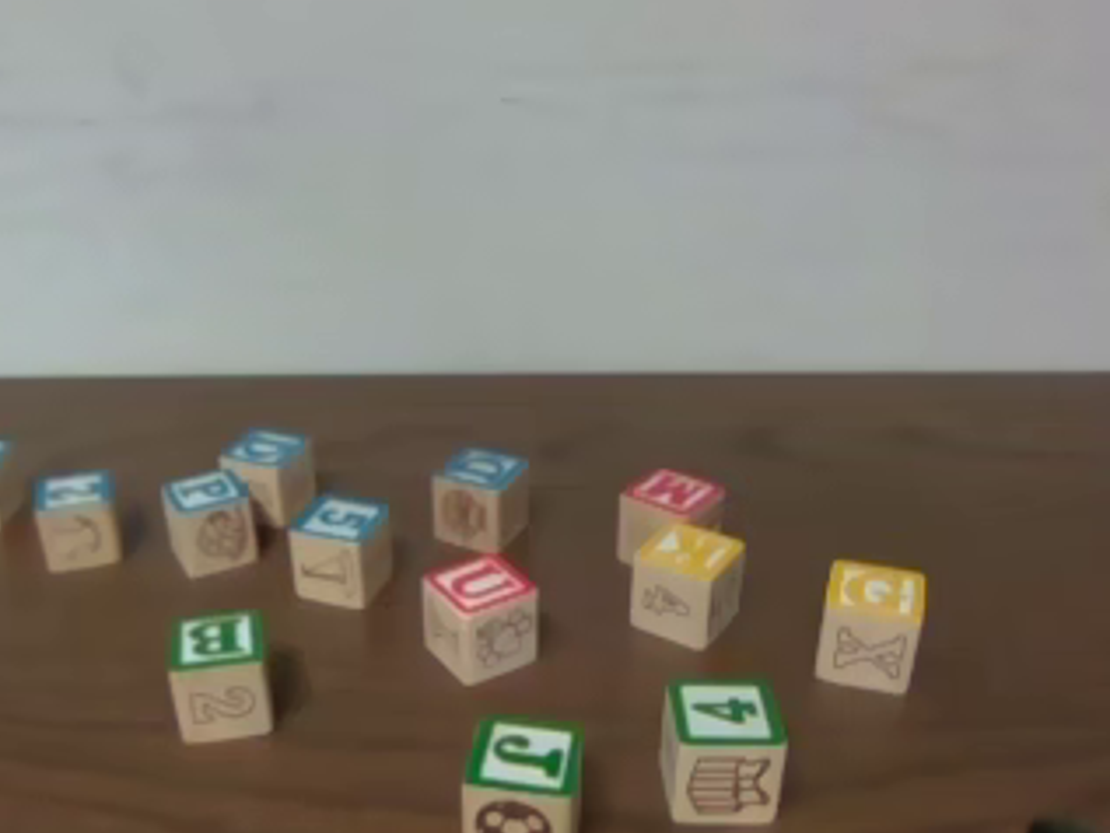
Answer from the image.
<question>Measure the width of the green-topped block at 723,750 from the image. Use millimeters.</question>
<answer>34 mm</answer>
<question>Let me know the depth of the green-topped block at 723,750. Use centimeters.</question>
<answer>31.7 cm</answer>
